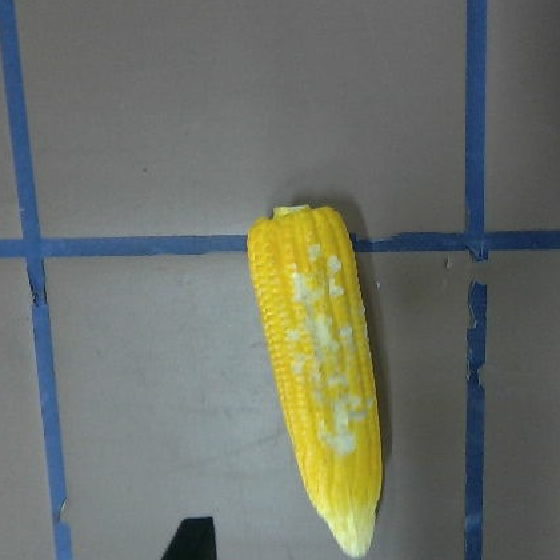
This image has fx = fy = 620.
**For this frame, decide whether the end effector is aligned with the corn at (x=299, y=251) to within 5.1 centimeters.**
No

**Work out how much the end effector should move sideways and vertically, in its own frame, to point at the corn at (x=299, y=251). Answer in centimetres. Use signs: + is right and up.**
(-3.7, 6.9)

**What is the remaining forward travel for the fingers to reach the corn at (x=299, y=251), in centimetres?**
13.0

